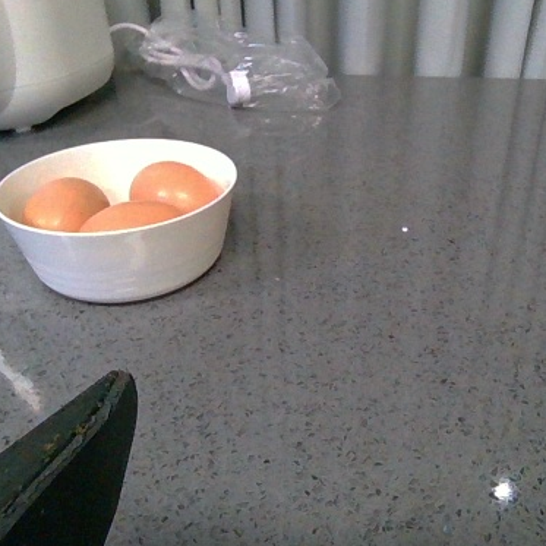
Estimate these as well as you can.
Ignoring sideways offset, the bowl at (117, 259) is ahead of the fingertips along the gripper's axis by 147 mm.
The lateral correction needed for the bowl at (117, 259) is to the left.
